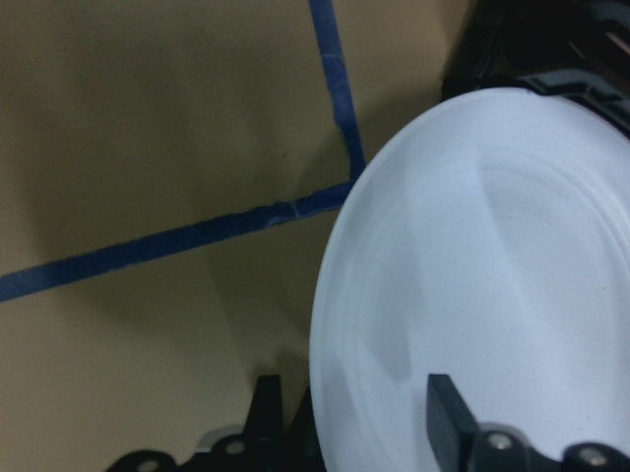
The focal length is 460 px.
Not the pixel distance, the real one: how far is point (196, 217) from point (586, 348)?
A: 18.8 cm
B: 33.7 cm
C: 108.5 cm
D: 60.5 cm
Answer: A: 18.8 cm
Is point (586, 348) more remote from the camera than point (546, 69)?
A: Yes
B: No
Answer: A: Yes
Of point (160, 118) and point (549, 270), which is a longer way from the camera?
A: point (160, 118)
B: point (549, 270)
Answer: B: point (549, 270)
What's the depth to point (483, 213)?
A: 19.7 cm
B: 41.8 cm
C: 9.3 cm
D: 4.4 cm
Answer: A: 19.7 cm
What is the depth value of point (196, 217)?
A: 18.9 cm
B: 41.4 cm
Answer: A: 18.9 cm
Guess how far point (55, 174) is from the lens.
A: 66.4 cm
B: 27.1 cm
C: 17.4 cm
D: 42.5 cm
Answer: C: 17.4 cm
